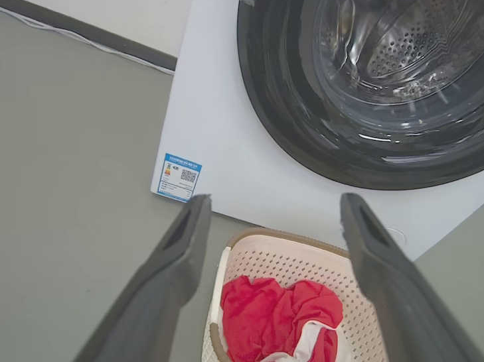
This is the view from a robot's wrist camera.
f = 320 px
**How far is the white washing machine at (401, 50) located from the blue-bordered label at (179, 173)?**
0.490 meters.

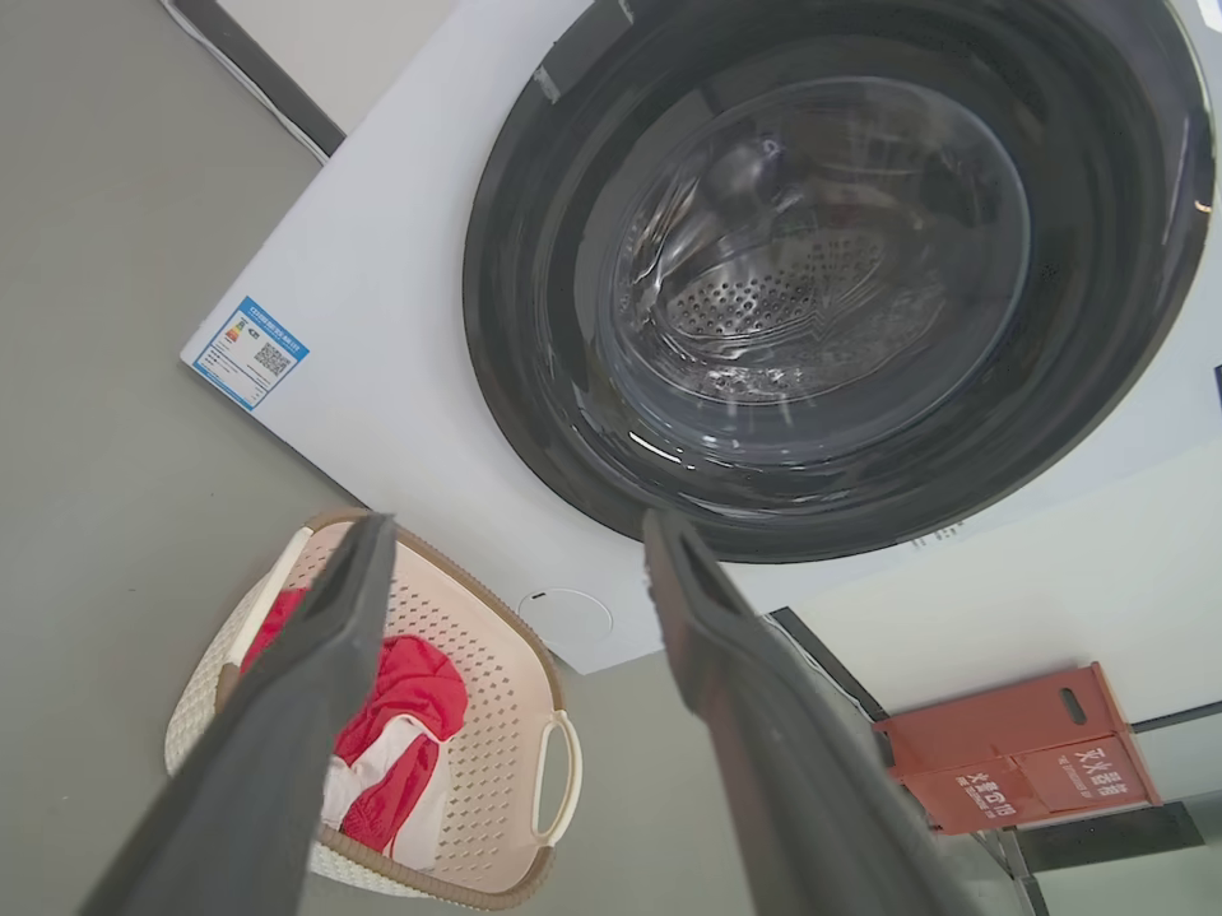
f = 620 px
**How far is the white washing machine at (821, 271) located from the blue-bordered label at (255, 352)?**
0.546 meters.

